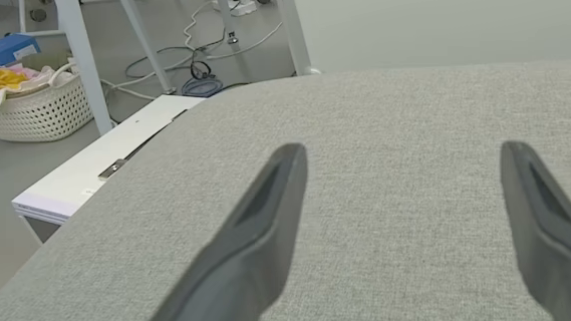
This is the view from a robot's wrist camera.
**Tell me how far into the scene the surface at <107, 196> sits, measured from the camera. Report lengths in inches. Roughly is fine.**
17

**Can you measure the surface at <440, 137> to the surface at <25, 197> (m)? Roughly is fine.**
0.73

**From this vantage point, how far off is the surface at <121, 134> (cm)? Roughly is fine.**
95

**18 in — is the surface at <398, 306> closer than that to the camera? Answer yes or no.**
yes

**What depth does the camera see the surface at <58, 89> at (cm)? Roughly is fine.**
134

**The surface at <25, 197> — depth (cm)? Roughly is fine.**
86

